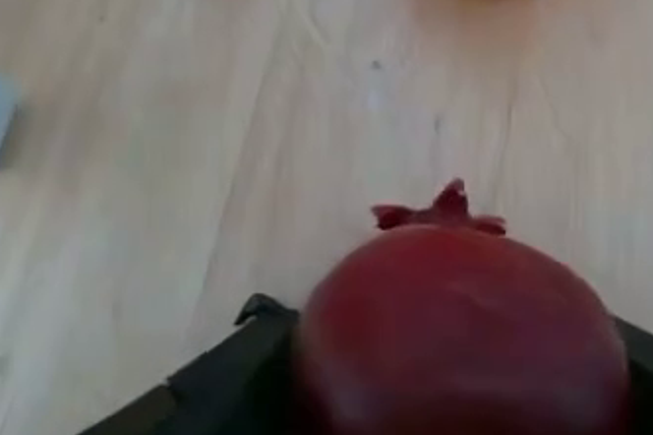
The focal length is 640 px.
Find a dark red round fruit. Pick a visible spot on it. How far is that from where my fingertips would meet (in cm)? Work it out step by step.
Where the fingertips would meet: at (427, 324), depth ≈ 11.0 cm
Dark red round fruit: at (463, 380), depth ≈ 7.1 cm
Forward = object depth - fingertip depth = 7.1 - 11.0 = -3.9 cm
Right of the fingertips ≈ 0.0 cm
Down from the fingertips ≈ 0.0 cm
Total distance = √(forward² + right² + down²) = √((-3.9)² + 0.0² + 0.0²) = 3.9 cm
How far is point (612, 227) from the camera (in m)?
0.12
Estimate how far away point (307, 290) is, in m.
0.11
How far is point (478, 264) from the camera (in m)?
0.08
